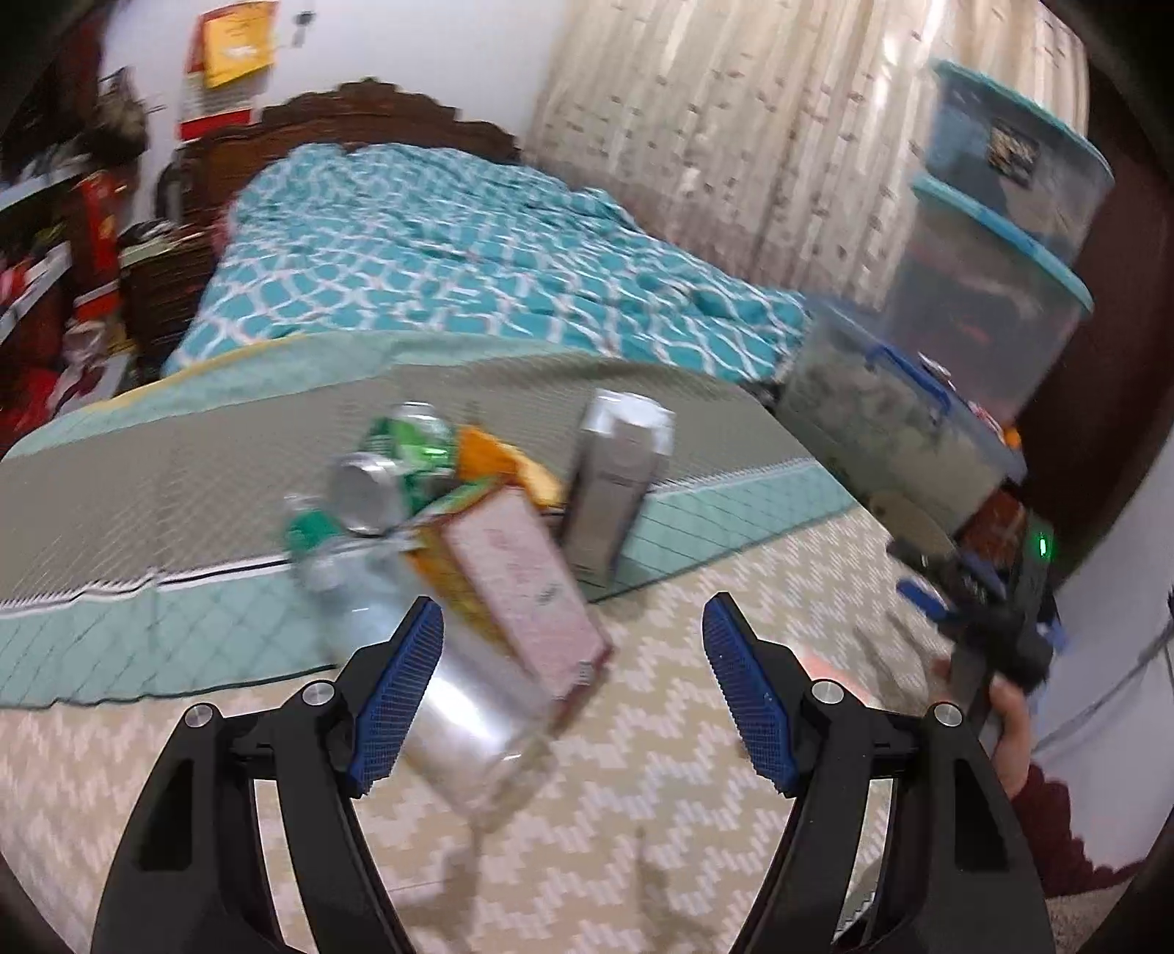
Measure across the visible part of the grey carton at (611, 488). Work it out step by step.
True size: about 4.4 cm
Opposite edges: (570, 475), (643, 499)
Size in pixels = sqrt((643 - 570)^2 + (499 - 475)^2) = 77 px
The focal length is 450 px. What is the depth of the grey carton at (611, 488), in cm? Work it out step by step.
Depth = focal length * true size / size in pixels = 450 * 4.4 / 77 = 25.7 cm
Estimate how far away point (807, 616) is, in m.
0.34
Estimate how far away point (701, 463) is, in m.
0.47
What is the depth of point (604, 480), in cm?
25.3
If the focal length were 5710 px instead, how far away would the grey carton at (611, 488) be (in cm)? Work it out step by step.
Depth = focal length * true size / size in pixels = 5710 * 4.4 / 77 = 326.3 cm
